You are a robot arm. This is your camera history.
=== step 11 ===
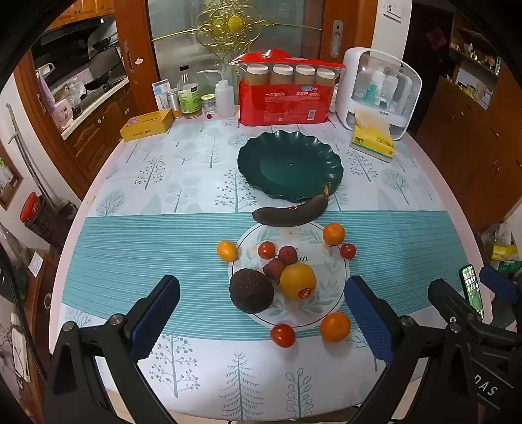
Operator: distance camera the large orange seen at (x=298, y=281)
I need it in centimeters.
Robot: 26.0 cm
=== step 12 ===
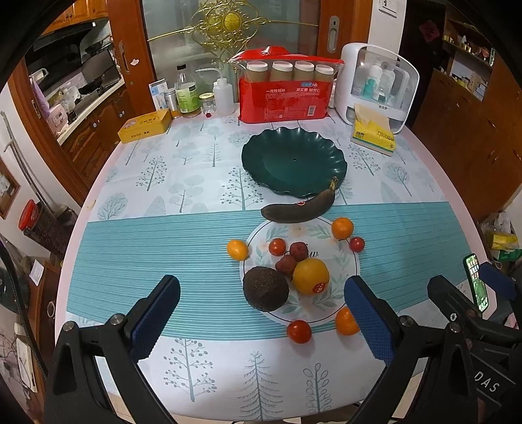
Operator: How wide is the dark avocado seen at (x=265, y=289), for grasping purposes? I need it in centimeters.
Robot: 6.1 cm
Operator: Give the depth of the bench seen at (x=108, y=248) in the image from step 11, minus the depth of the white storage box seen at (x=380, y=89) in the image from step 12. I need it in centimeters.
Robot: -12.1 cm
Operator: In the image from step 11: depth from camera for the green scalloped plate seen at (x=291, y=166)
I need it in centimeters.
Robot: 44.5 cm
